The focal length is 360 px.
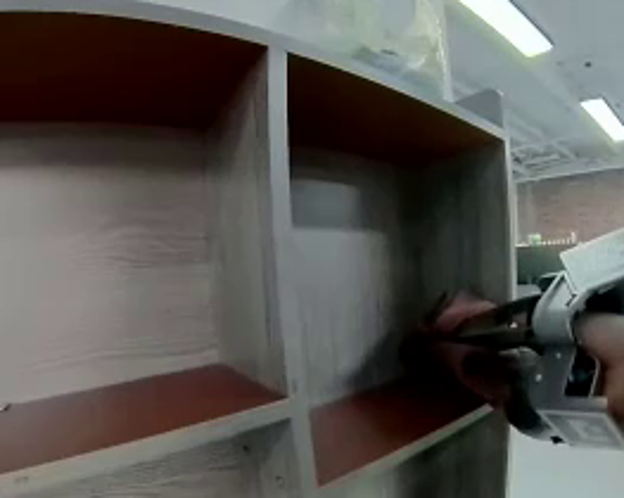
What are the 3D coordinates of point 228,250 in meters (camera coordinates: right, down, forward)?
(-0.060, 0.000, 0.267)

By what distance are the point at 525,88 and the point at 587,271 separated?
3595 mm

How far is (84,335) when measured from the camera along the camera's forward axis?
0.26 m

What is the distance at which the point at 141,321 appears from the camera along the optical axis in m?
0.28

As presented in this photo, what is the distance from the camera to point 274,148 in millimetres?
210

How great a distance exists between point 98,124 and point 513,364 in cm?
37.9

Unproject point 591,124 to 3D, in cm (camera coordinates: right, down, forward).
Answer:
(303.1, -158.8, 331.9)

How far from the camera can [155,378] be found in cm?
26.5

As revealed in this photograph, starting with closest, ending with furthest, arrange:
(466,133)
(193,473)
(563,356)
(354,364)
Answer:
(563,356) → (193,473) → (466,133) → (354,364)

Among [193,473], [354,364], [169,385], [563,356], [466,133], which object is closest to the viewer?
[563,356]

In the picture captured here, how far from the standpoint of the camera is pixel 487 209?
0.36 metres

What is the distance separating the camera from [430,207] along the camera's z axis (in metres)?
0.42

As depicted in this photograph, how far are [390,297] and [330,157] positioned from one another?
0.561 feet

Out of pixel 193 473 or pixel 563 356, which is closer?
pixel 563 356

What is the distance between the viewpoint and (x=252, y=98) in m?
0.23

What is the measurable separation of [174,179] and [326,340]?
0.680 ft

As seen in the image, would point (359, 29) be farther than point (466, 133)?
No

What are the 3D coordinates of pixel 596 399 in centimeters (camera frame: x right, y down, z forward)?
(16.8, 8.3, 15.6)

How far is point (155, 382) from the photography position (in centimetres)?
25.3

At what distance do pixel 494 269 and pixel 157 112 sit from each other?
13.51 inches

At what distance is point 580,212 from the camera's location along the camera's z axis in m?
3.87
